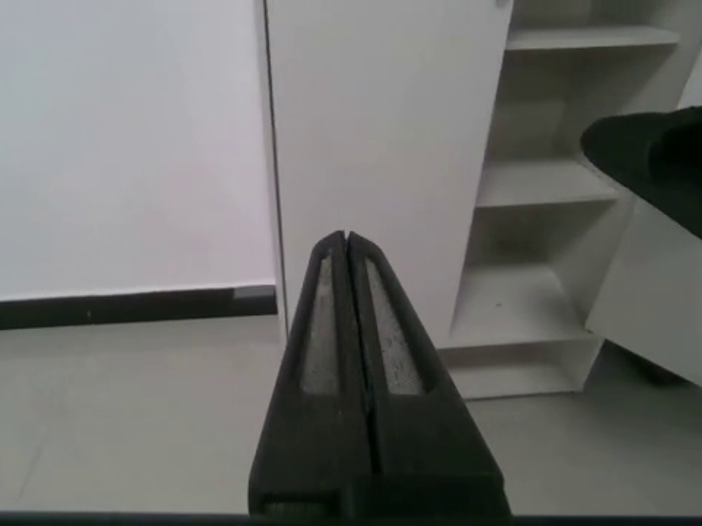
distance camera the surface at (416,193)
0.509 metres
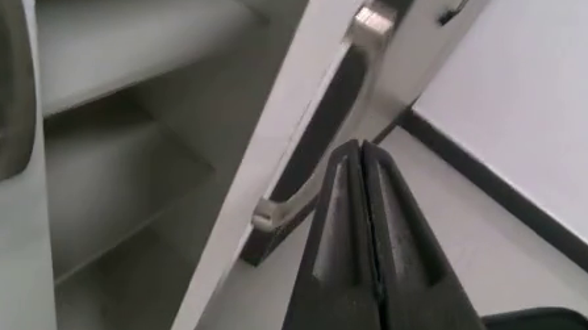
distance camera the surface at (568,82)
1.214 metres
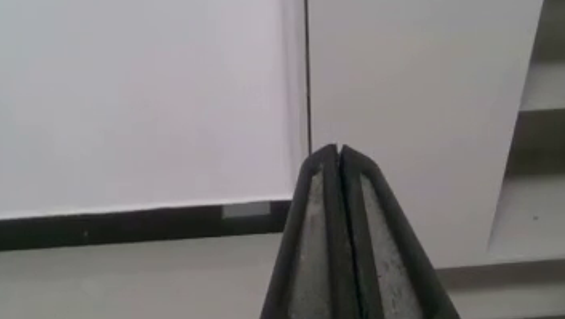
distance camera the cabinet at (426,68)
0.493 metres
